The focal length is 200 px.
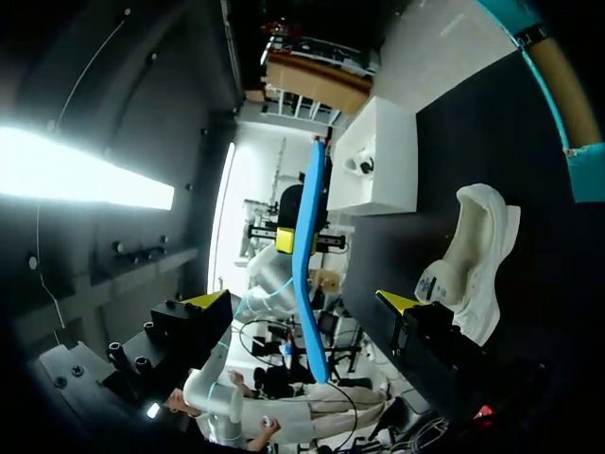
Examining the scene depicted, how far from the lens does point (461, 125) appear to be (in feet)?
0.972

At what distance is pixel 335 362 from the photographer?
6.912 feet

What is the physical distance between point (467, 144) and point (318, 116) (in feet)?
16.593

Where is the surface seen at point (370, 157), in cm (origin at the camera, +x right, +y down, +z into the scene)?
(21.8, -21.6, 61.3)

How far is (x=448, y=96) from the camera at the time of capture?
1.058ft

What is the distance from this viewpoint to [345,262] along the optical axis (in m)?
2.921

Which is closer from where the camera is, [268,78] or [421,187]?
[421,187]

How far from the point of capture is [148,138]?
2.289 metres

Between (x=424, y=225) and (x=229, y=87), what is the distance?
15.965 feet

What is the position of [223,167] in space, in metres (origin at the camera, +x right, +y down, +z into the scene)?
(-1.983, -1.357, 4.540)

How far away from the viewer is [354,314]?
0.696 meters

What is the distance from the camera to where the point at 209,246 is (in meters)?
4.574

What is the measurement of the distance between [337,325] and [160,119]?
3.993 metres

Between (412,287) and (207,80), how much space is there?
187.84 inches

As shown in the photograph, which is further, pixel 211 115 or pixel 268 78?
pixel 211 115

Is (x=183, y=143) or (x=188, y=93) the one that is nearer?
(x=188, y=93)

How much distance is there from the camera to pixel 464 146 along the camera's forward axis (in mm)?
295

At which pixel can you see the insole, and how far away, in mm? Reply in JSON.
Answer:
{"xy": [302, 256], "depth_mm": 146}
